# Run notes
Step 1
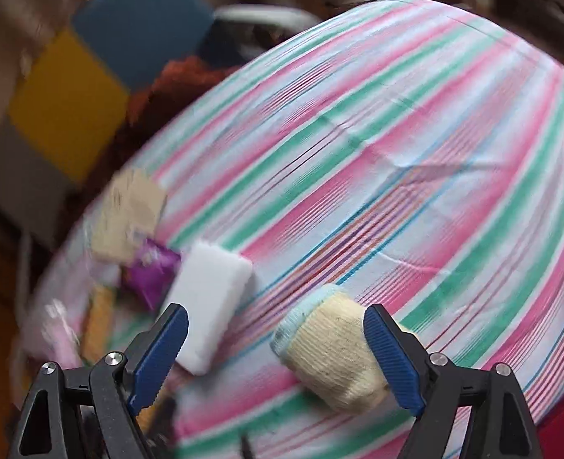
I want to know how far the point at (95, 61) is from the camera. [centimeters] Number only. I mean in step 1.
49.3
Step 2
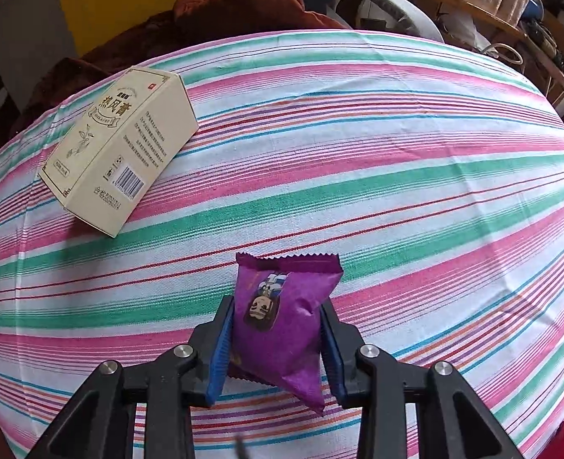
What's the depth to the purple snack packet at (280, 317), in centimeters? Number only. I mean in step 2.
9.2
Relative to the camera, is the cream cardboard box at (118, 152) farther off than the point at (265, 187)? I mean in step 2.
no
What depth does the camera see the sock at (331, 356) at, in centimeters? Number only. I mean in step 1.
11.3
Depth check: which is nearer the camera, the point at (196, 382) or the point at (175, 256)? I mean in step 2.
point at (196, 382)
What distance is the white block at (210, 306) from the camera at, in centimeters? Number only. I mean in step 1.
17.5
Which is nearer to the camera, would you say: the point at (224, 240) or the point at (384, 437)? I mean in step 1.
point at (384, 437)
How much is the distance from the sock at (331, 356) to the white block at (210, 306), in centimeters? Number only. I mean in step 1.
9.8
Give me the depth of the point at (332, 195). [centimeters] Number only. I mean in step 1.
19.5
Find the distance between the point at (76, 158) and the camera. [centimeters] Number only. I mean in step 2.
10.1
